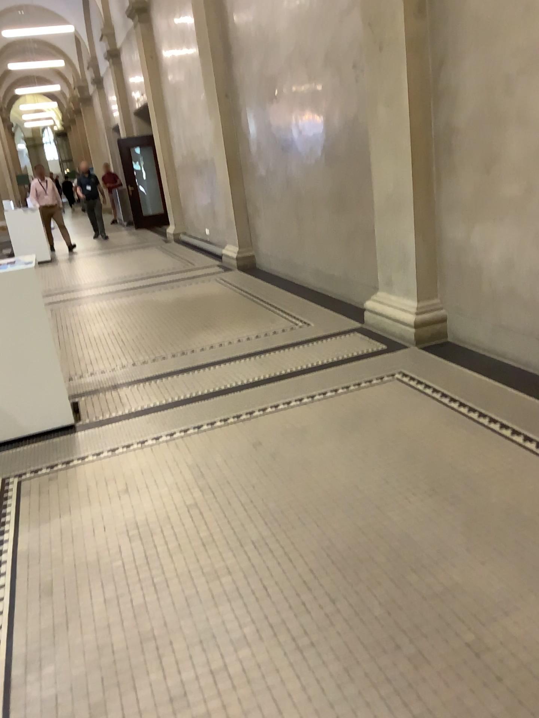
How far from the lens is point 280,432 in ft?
10.7

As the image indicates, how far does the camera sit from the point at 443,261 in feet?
13.8

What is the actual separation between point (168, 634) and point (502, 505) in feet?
4.46

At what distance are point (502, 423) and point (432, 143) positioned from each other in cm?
199

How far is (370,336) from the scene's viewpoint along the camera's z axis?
4.73 m

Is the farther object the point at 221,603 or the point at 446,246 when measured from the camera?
the point at 446,246

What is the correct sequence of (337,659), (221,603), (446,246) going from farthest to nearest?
(446,246)
(221,603)
(337,659)

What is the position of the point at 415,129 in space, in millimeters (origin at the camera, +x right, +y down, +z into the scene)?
(946, -1489, 3908)

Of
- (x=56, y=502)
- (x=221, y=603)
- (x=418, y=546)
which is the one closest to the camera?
(x=221, y=603)

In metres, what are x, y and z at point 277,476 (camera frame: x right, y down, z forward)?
(0.03, 0.56, 2.80)

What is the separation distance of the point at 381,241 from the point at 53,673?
3.56m

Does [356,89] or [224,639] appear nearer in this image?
[224,639]

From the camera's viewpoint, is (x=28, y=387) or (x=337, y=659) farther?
(x=28, y=387)

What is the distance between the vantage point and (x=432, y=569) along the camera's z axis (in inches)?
81.7

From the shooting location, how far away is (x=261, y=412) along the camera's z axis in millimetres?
3562

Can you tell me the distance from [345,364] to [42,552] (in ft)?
7.78

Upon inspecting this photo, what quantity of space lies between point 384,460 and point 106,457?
1.48m

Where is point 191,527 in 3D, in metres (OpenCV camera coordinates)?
(-0.33, 0.71, 2.50)

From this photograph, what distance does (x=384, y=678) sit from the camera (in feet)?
5.51

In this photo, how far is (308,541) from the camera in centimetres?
231

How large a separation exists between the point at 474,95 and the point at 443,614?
2.89 m

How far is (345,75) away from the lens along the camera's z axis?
14.8 ft

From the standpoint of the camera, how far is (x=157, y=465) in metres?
3.07
